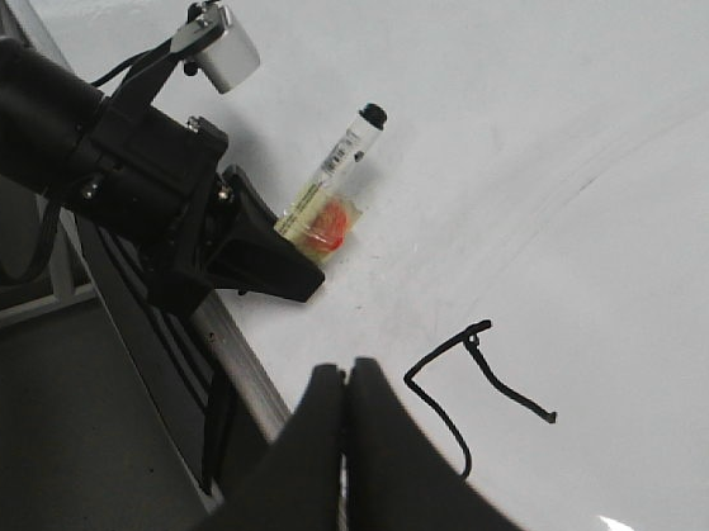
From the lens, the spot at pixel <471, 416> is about 30.7 cm away.
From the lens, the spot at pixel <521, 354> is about 30.3 cm away.
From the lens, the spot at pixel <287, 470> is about 7.8 cm away.
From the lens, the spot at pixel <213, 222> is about 30.5 cm away.
